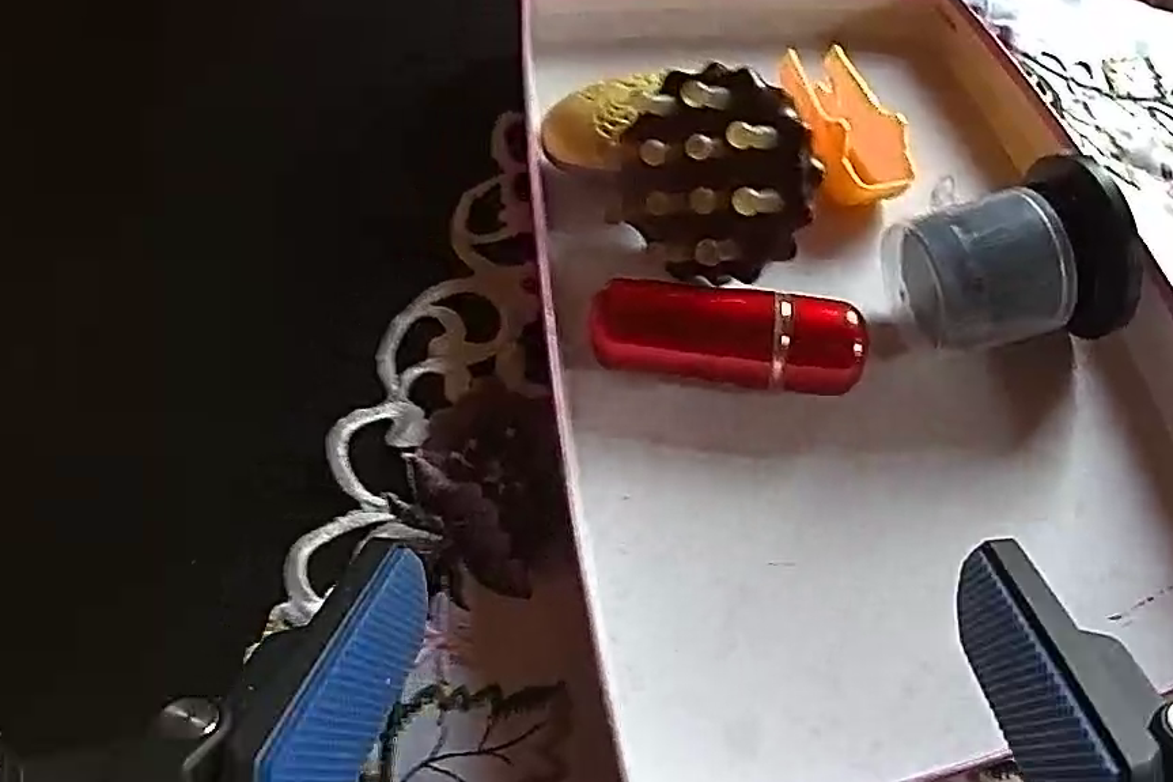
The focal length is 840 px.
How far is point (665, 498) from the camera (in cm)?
20.8
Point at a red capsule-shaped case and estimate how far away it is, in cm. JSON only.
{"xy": [651, 328], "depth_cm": 21.7}
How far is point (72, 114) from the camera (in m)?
0.290
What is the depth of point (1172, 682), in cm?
18.4
